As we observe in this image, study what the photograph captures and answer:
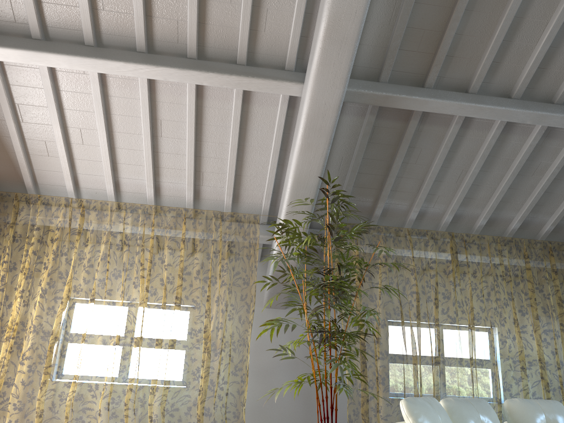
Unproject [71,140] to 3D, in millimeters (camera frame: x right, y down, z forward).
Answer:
(-2116, -711, 4907)

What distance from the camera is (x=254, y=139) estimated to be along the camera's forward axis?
16.2 ft

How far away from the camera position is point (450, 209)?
560 cm

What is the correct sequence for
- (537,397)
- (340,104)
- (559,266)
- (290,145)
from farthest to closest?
(559,266) → (537,397) → (290,145) → (340,104)

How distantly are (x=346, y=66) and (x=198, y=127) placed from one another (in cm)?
173

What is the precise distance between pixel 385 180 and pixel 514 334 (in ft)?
21.7

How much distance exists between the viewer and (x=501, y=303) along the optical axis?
10.2 metres

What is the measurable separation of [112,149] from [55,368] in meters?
9.13

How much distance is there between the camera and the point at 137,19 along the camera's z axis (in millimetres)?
3971

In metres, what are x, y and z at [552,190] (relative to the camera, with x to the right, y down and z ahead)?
(3.04, -0.23, 5.49)

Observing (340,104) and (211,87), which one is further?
(211,87)

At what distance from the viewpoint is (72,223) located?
43.9 feet

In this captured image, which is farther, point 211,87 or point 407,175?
point 407,175

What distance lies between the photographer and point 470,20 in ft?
13.4

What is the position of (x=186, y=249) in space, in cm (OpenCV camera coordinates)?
(-251, 100, 1288)

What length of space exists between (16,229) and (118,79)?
1120 centimetres

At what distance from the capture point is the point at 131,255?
13198 millimetres

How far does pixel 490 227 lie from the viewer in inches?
233

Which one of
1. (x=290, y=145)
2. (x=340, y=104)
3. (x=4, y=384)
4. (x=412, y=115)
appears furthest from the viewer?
(x=4, y=384)

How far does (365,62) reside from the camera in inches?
171

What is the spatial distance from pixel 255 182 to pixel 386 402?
6342 millimetres

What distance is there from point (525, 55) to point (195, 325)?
31.6 feet
